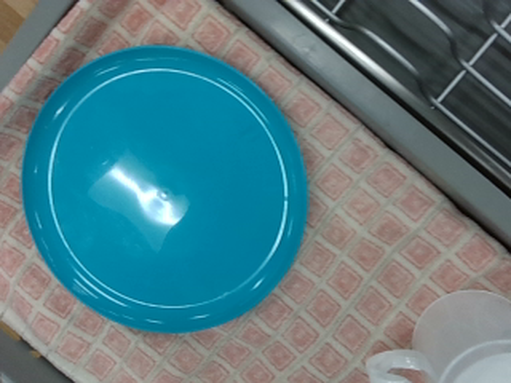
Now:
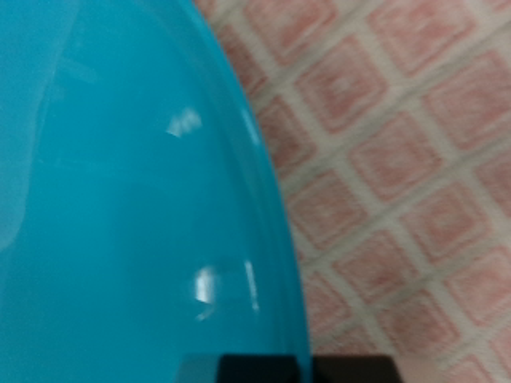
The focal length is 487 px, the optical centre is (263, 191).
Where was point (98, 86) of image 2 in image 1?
[98, 143]
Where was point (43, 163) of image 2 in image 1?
[77, 186]
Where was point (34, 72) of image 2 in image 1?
[68, 144]
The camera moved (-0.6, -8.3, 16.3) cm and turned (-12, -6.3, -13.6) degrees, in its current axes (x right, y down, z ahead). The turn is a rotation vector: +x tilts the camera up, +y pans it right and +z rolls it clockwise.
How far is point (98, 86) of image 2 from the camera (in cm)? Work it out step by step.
Match in image 1: (98, 143)
Lens distortion: small
Corrected for the turn = (98, 143) rotated by (12, 6.3, 13.6) degrees = (177, 7)
Disparity in x = 177 - 98 = 79 px
Pixels from centre = 177 - 263 = -86 px
Depth = (focal length · move right - pixels from centre · move ahead) / disparity = (487 · (-0.6) - (-86) · 16.3) / 79 = (-292.2 - (-1401.8)) / 79 = 1109.6 / 79 = 14.0 cm
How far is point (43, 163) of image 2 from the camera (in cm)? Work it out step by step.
Match in image 1: (77, 186)
Lens distortion: small
Corrected for the turn = (77, 186) rotated by (12, 6.3, 13.6) degrees = (149, 47)
Disparity in y = 47 - 163 = -116 px
Pixels from centre = 47 - 191 = -144 px
Depth = (focal length · move down - pixels from centre · move ahead) / disparity = (487 · (-8.3) - (-144) · 16.3) / (-116) = (-4042.1 - (-2347.2)) / (-116) = -1694.9 / (-116) = 14.6 cm
